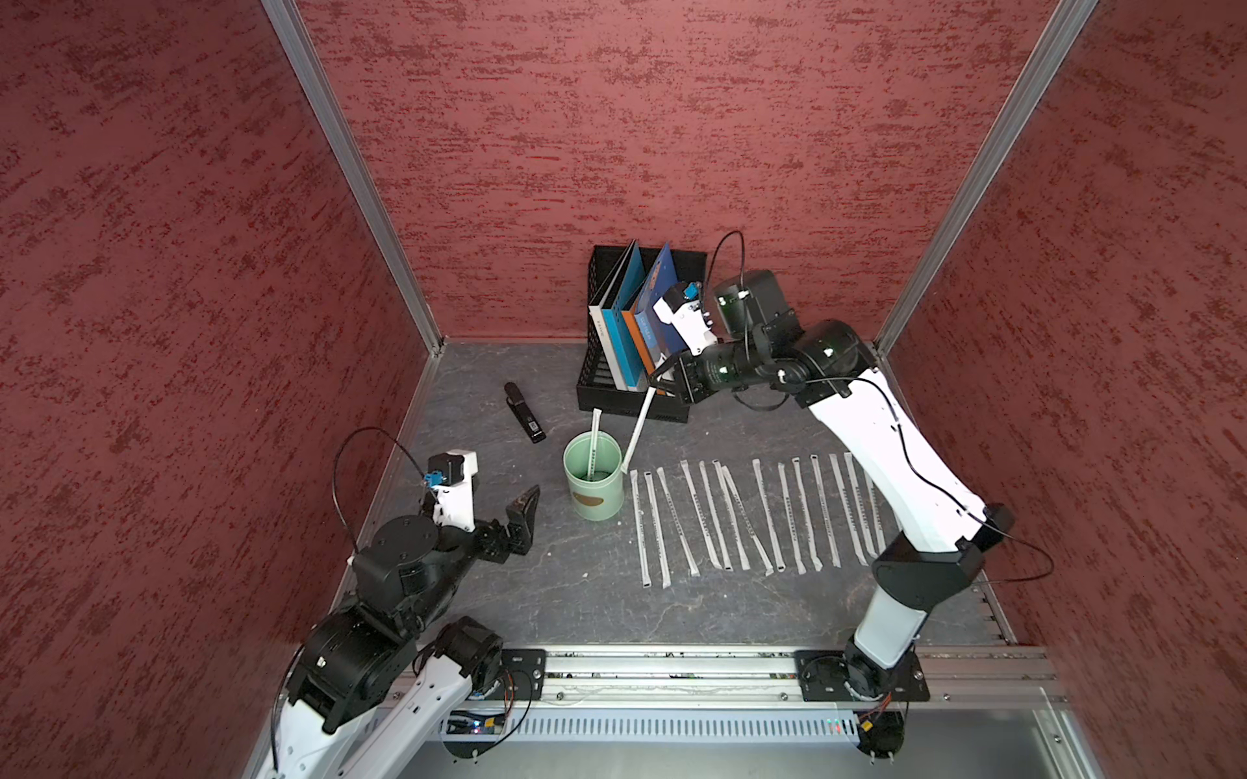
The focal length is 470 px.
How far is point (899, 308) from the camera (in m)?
1.157
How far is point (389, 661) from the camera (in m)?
0.433
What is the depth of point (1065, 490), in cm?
74.2
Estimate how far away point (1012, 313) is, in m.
0.852
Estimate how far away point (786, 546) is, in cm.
89.4
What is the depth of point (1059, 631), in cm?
75.3
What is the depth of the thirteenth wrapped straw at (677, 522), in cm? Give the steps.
Edge pixels: (658, 467), (696, 577)
Real size ≈ 23.0 cm
Size in the image = sqrt((696 - 658)^2 + (577 - 467)^2) = 116 px
Distance from the camera = focal length * real size / size in the image = 470 * 23.0 / 116 = 93.2 cm
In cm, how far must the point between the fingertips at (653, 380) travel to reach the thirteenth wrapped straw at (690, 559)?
39.6
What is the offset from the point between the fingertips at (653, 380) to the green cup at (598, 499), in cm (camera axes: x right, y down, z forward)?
-9.4, 21.6, 18.9
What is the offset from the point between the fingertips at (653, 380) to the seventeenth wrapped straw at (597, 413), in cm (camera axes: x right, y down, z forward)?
-9.5, 5.9, 18.4
